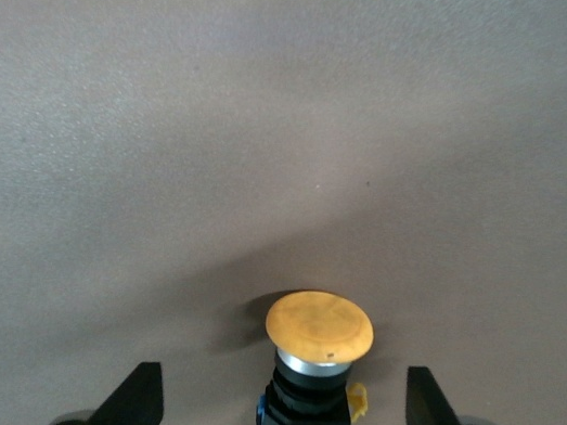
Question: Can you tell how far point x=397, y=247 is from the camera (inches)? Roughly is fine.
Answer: I'd say 6 in.

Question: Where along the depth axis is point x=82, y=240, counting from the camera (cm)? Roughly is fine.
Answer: 16 cm, roughly.

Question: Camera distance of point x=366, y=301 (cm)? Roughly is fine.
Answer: 17 cm, roughly.

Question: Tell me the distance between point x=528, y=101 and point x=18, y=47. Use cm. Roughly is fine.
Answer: Straight line: 17 cm.

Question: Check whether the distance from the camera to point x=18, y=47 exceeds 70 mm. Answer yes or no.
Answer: yes

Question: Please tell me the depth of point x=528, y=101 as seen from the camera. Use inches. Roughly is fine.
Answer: About 6 in.

